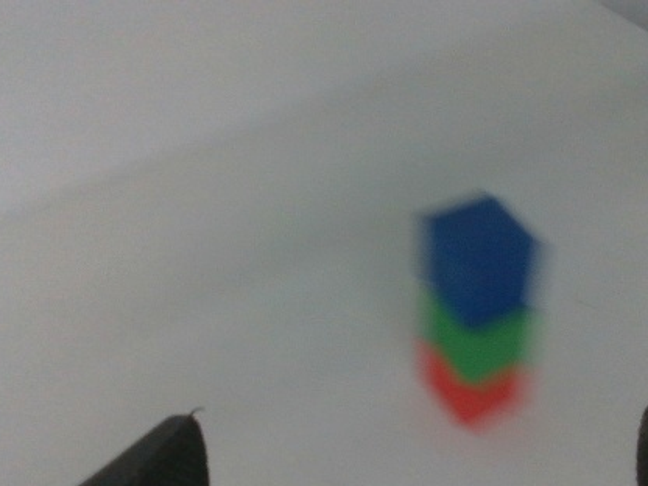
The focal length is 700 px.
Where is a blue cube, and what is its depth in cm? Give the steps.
Position in the image: (480, 250)
Edge pixels: (460, 205), (501, 316)
Apparent span = sqrt((501 - 460)**2 + (316 - 205)**2) = 118 px
True span ~ 6.8 cm
Depth = focal length * true span / apparent span = 700 * 6.8 / 118 = 40.3 cm
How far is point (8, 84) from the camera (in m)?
0.559
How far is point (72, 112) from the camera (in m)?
0.603
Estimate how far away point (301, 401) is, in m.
0.500
